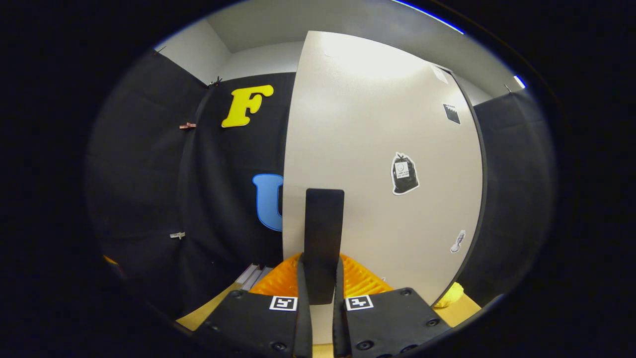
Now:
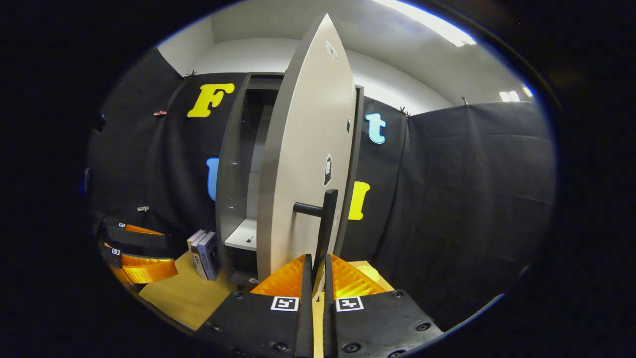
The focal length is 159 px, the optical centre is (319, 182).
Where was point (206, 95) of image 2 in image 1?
[241, 101]
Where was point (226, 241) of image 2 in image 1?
hidden
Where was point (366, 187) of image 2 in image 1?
hidden
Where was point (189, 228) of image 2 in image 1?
[238, 257]
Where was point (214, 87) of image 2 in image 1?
[249, 91]
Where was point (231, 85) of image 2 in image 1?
[269, 87]
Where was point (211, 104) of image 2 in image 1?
[250, 110]
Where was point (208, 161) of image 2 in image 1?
[256, 178]
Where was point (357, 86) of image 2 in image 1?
[444, 68]
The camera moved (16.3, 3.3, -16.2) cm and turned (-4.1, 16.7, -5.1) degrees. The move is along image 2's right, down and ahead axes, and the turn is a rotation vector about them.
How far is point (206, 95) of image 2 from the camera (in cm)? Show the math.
Same point in image 1: (241, 101)
Lens distortion: too large to triangulate
Estimated depth: about 68.7 cm
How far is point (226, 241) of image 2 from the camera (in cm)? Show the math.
Same point in image 1: hidden, so can't triangulate
Estimated depth: about 40.9 cm
